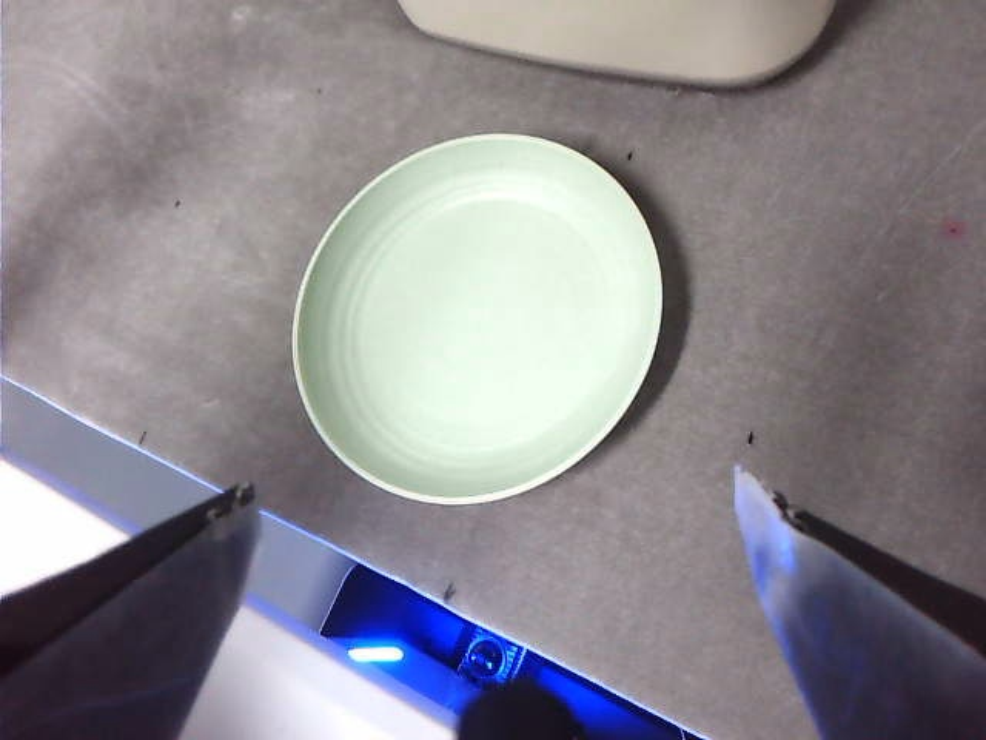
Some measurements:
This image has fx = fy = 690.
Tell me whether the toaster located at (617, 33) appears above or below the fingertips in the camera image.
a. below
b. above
b. above
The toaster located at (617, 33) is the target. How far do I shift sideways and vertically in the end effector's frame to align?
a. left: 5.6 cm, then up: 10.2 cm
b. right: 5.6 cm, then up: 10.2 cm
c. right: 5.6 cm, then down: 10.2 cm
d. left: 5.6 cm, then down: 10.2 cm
b. right: 5.6 cm, then up: 10.2 cm
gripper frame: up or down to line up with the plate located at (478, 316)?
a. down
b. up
a. down
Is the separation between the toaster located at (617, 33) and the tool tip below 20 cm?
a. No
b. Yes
a. No
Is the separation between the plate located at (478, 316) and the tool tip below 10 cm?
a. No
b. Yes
a. No
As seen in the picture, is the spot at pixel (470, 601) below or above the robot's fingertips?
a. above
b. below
b. below
